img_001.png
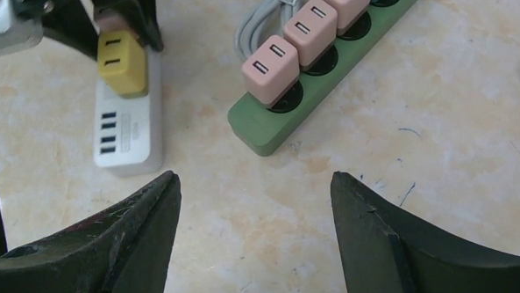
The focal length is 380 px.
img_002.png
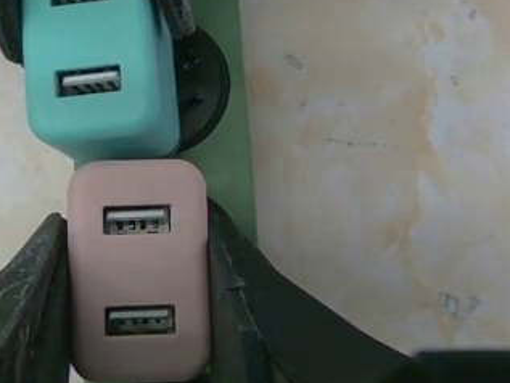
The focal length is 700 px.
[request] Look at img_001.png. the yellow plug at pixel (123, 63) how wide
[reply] Somewhere near 4.0 centimeters.
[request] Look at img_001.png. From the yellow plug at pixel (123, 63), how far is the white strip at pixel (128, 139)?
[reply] Straight line: 6.6 centimeters.
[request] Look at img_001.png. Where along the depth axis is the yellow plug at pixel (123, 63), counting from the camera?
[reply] About 28.8 centimeters from the camera.
